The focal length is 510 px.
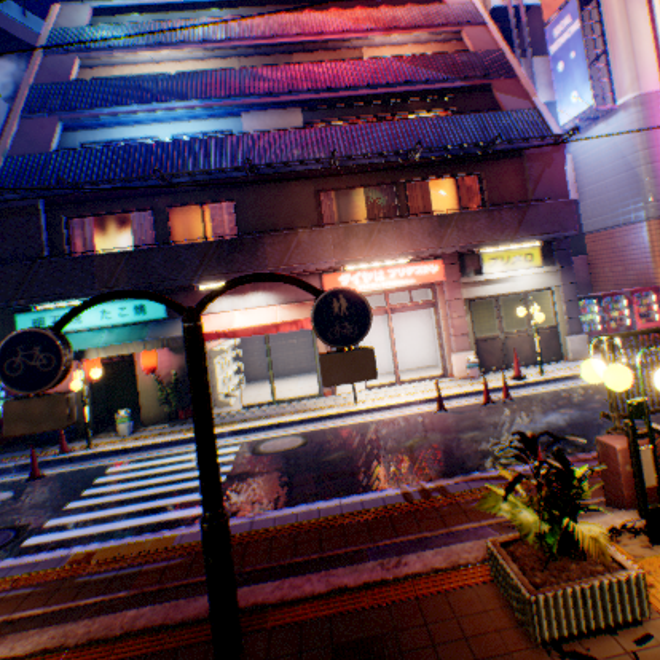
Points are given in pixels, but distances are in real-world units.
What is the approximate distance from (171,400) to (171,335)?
2.45 m

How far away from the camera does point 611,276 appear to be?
66.6 feet

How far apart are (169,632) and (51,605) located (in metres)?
2.28

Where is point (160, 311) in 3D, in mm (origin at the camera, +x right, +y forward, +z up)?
(-5243, 16459, 683)

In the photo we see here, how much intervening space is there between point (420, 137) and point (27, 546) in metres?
14.2

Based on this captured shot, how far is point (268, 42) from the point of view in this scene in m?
19.0

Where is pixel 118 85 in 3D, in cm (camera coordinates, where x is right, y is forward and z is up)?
(-747, 1768, 874)

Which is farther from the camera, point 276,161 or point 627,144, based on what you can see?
point 627,144

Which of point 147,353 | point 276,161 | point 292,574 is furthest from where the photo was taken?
point 147,353

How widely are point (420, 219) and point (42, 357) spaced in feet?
41.9

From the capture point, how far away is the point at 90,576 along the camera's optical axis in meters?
7.69

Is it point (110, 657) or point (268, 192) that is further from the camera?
point (268, 192)

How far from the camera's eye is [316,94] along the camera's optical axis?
17.3 metres

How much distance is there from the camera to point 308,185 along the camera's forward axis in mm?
16675

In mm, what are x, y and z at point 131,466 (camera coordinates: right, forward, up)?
(-4832, 13608, -3238)

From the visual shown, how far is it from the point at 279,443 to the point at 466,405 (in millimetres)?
5151

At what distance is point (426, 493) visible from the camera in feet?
27.8

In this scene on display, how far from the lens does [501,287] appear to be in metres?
16.7

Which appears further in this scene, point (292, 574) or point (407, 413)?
point (407, 413)

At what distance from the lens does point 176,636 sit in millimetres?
5632

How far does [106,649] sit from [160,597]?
0.89 metres

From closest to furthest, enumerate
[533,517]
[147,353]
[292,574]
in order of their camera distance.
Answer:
[533,517], [292,574], [147,353]

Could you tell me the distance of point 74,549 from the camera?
28.4 feet
